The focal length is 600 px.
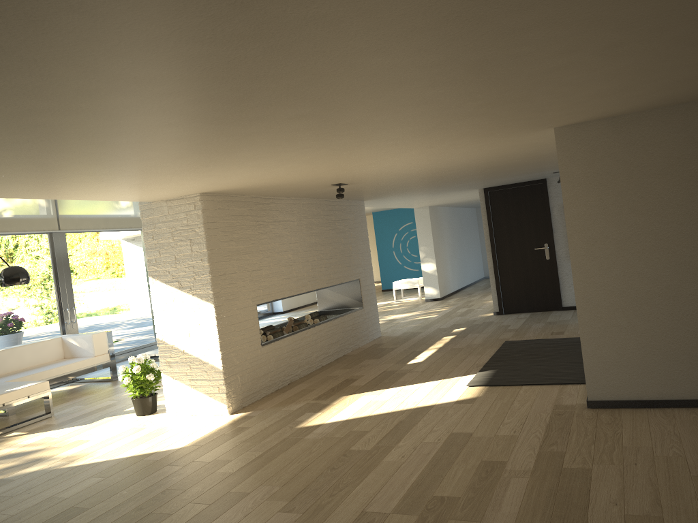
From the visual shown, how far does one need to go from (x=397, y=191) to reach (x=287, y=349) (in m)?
2.61

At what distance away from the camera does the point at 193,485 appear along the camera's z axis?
3.67 metres

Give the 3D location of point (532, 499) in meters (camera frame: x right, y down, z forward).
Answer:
(0.88, 1.18, 2.90)

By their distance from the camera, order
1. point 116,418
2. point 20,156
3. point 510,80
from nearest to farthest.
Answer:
point 510,80 < point 20,156 < point 116,418

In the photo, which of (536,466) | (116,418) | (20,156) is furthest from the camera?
(116,418)

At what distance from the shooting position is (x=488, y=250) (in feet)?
30.3

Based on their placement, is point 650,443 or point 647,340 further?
point 647,340

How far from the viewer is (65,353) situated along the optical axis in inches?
304

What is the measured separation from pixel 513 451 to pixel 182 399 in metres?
3.13

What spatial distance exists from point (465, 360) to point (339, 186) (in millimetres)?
2218

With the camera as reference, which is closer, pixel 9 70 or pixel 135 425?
pixel 9 70

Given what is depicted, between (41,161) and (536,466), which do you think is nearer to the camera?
(41,161)

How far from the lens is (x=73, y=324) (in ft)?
28.7

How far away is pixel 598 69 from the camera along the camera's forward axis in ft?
8.76

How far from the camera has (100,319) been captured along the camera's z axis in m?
9.25

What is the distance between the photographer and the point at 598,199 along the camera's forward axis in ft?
13.3

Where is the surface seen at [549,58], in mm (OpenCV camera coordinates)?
(790, -770, 2380)

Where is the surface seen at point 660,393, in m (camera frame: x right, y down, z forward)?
(2.05, 0.92, 3.99)

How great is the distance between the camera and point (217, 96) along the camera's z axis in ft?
7.59

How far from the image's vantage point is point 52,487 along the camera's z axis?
396cm

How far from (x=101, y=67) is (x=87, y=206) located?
26.4 feet

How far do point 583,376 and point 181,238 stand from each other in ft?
11.9

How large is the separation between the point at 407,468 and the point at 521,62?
232 centimetres
